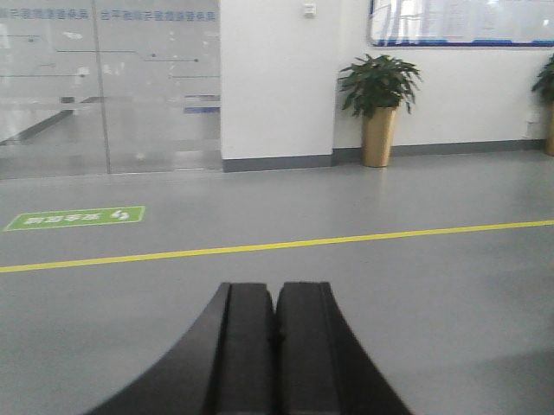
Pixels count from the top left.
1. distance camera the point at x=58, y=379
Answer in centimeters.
about 132.9 cm
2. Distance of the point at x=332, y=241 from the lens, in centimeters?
about 226.5 cm
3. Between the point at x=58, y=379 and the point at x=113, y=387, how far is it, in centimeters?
about 18.5 cm
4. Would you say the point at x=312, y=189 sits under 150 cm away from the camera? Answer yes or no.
no
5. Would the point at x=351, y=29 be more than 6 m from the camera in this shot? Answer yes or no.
no
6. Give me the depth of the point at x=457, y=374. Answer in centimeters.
about 136.2 cm
